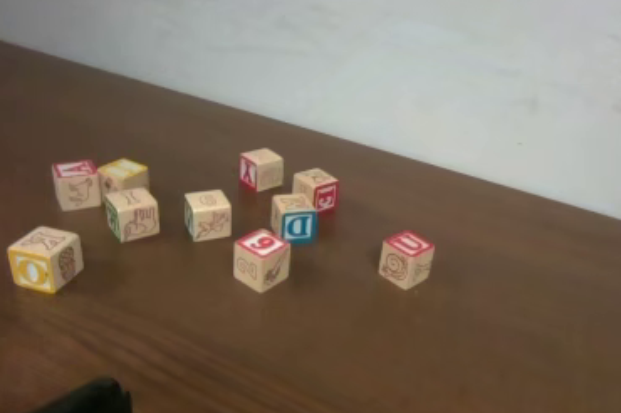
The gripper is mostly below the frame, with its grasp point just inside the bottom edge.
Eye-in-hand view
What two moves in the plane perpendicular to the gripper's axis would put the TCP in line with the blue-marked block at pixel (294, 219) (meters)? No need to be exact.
0.08 to the left / 0.12 down

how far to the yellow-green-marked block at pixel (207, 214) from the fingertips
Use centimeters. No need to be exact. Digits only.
37

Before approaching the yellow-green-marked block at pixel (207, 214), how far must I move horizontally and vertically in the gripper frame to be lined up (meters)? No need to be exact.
0.15 to the left / 0.11 down

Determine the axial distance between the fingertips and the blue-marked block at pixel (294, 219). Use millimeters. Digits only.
332

